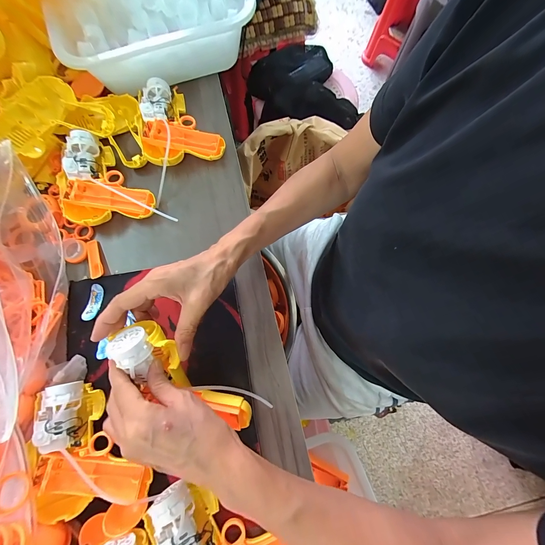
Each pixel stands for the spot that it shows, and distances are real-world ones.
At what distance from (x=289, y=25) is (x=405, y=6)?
87.0 centimetres

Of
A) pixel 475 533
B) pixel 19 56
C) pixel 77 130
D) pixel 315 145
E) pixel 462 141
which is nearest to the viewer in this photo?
pixel 462 141

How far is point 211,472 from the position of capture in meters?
0.20

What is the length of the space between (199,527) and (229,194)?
421 mm

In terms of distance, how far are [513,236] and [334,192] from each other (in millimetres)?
229

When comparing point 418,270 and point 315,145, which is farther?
point 315,145

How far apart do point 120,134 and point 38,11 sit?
0.18 metres

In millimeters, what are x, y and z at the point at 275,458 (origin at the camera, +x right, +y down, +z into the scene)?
(4, 218, 303)

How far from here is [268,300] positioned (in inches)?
13.88

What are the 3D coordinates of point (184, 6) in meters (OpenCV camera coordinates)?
(-0.134, -0.406, 0.393)

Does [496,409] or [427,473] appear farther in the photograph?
[427,473]

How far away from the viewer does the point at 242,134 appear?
1252mm

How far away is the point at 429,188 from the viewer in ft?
0.60

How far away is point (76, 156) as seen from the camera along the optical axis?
372 mm

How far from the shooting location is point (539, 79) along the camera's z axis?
13.3 cm

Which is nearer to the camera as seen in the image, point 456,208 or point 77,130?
point 456,208

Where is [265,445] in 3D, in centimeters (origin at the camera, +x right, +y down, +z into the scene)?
(-0.8, 20.7, 30.9)

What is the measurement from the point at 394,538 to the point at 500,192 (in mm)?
270

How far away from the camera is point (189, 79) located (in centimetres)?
44.2

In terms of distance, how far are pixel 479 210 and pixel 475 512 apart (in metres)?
1.21

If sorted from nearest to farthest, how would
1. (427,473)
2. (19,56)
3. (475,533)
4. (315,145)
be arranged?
(475,533) → (19,56) → (315,145) → (427,473)

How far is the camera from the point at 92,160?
379 millimetres

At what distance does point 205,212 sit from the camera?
39.8 cm
